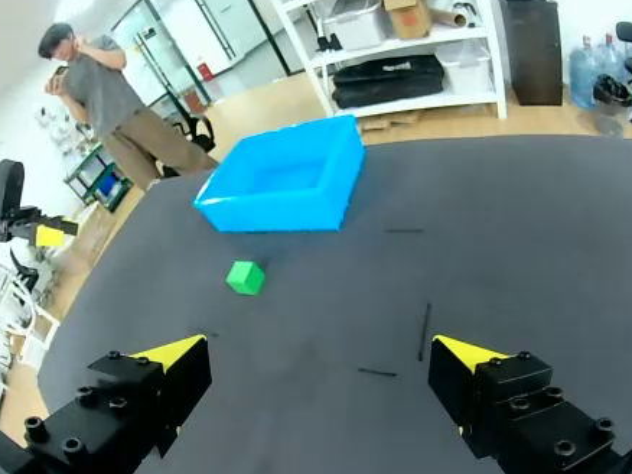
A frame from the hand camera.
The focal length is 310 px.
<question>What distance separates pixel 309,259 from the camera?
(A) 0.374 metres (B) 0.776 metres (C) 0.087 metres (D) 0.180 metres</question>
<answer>A</answer>
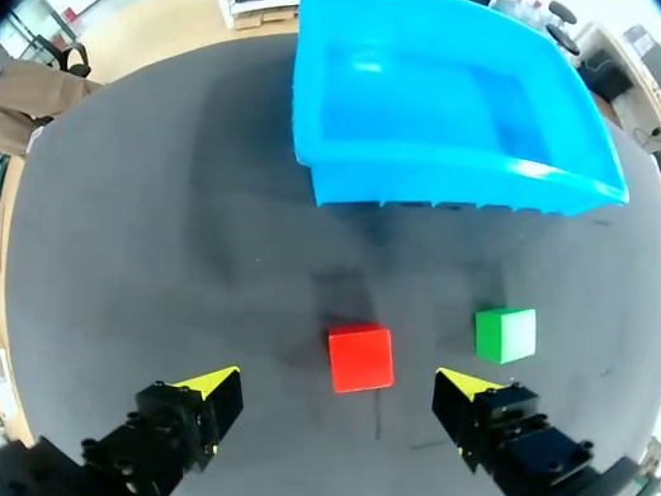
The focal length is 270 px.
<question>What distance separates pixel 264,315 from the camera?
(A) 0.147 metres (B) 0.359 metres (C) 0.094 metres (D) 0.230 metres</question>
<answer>A</answer>
